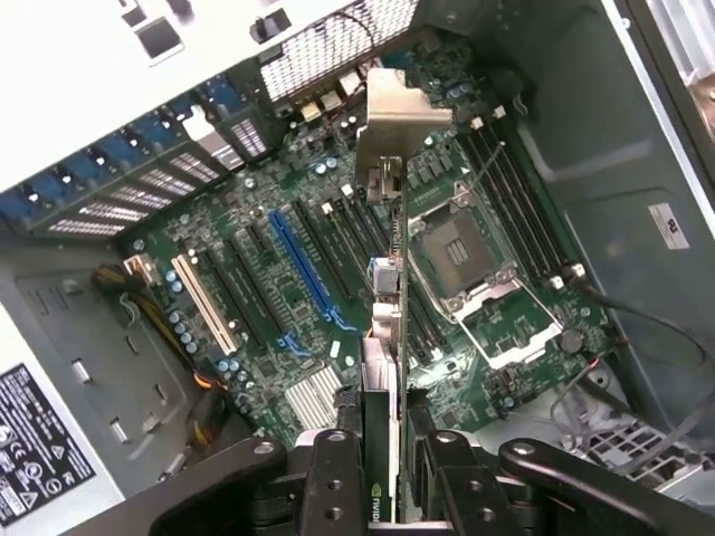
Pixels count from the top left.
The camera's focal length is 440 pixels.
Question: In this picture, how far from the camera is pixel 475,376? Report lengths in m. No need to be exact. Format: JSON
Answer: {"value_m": 0.37}

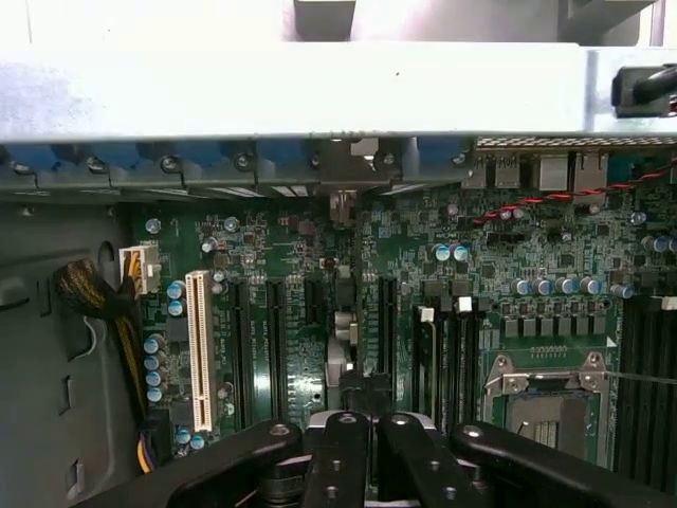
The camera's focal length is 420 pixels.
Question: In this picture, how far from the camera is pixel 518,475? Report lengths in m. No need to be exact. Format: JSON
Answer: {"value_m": 0.09}

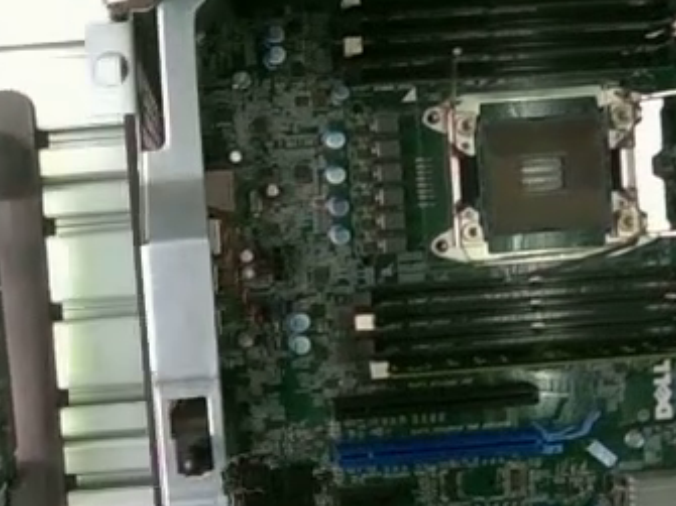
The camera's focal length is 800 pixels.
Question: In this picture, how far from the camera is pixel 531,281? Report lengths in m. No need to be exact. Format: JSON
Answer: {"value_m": 0.36}

